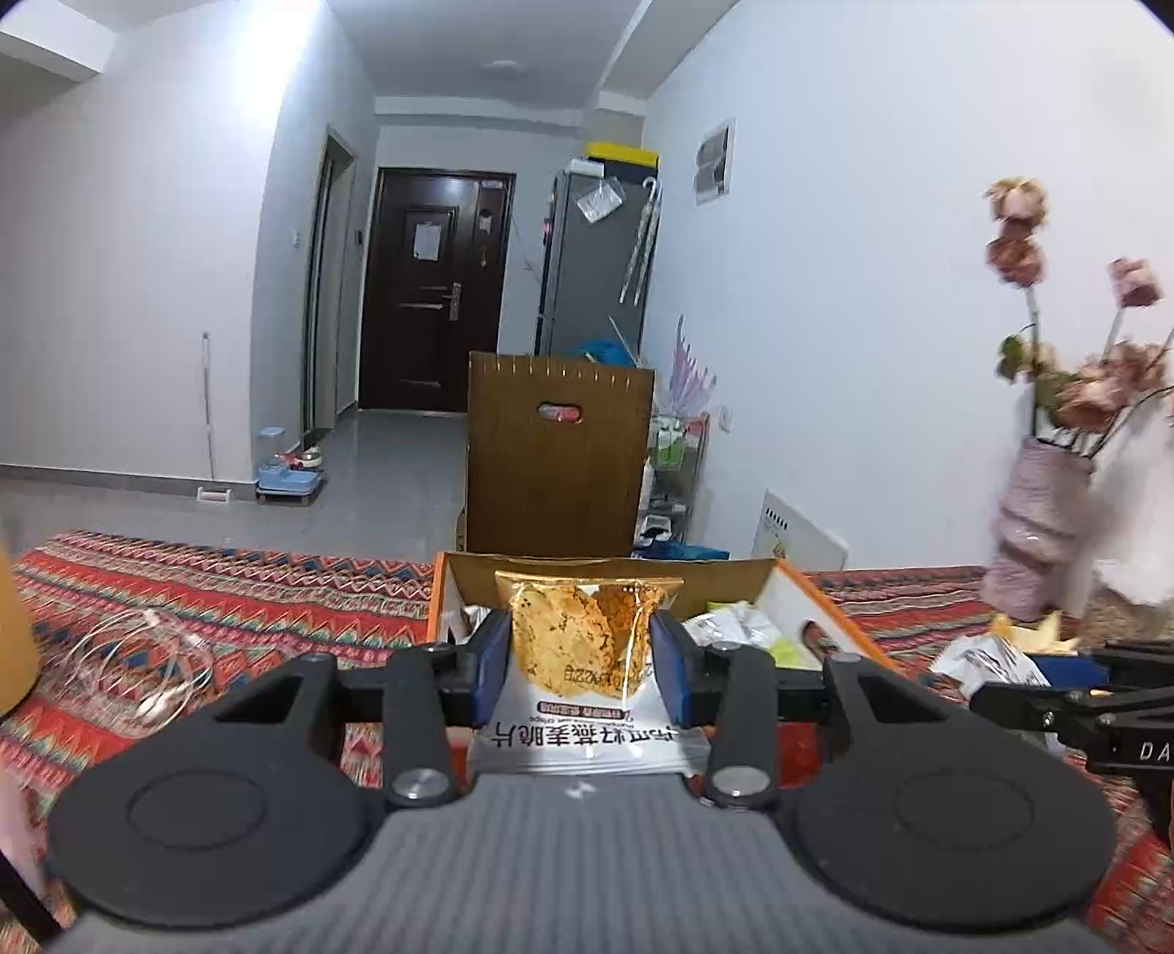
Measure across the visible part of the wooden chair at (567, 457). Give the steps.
Real size: about 38.3 cm
Edge pixels: (466, 454), (646, 461)
Size in pixels = sqrt((646 - 466)^2 + (461 - 454)^2) = 180 px
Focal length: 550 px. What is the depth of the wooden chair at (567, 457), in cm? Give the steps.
Depth = focal length * real size / size in pixels = 550 * 38.3 / 180 = 117.0 cm
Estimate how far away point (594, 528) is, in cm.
119.3
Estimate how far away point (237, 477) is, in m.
2.366
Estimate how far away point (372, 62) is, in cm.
276.5
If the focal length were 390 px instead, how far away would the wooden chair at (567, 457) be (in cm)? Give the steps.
Depth = focal length * real size / size in pixels = 390 * 38.3 / 180 = 83.0 cm
